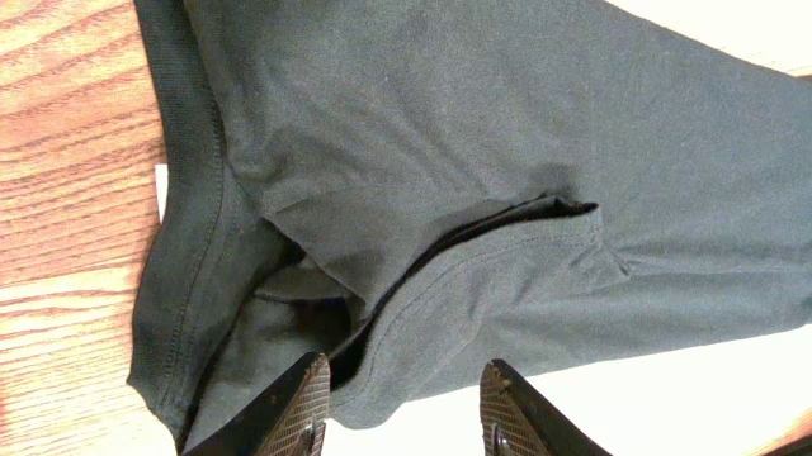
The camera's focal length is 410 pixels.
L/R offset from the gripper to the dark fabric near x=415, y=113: right 0.4 cm
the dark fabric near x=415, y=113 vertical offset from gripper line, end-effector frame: up 3.9 cm
